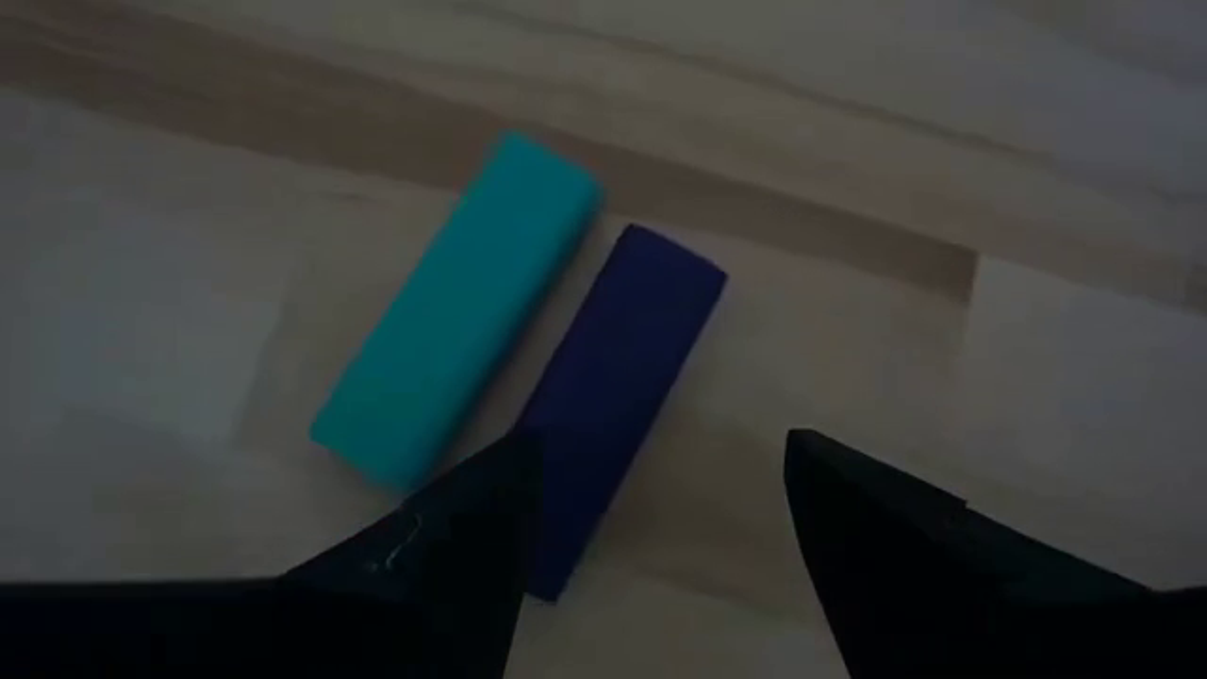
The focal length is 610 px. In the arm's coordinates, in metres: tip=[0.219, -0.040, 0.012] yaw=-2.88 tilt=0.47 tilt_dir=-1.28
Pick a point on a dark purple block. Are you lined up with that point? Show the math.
Dark purple block: at (611, 404)
Going straight down, the gripper lands at: (658, 439)
Gap right in the image ≈ -0.011 m
Gap up in the image ≈ 0.007 m
Image right, in the arm's axes = (cos(yaw), sin(yaw)) = (cos(-2.88), sin(-2.88)) = (-0.966, -0.259)
Image up, in the arm's axes = (-sin(yaw), cos(yaw)) = (0.259, -0.966)
Move = gap right * image right + gap up * image up = -0.011 * (-0.966, -0.259) + 0.007 * (0.259, -0.966) = (0.012, -0.004) m
Target = tip + move = (0.219, -0.040) + (0.012, -0.004) = (0.231, -0.044) m
Length of the move = sqrt(0.012^2 + (-0.004)^2) = 0.013 m
Lined up (within 0.02 m)? 0.013 < 0.02, so yes
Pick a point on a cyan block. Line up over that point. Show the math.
Cyan block: at (459, 310)
Going straight down, the gripper lands at: (658, 439)
Gap right in the image ≈ -0.041 m
Gap up in the image ≈ 0.025 m
Image right, in the arm's axes = (cos(yaw), sin(yaw)) = (cos(-2.88), sin(-2.88)) = (-0.966, -0.259)
Image up, in the arm's axes = (-sin(yaw), cos(yaw)) = (0.259, -0.966)
Move = gap right * image right + gap up * image up = -0.041 * (-0.966, -0.259) + 0.025 * (0.259, -0.966) = (0.046, -0.014) m
Target = tip + move = (0.219, -0.040) + (0.046, -0.014) = (0.265, -0.054) m
Length of the move = sqrt(0.046^2 + (-0.014)^2) = 0.048 m
Lined up before moving (within 0.02 m)? 0.048 >= 0.02, so no
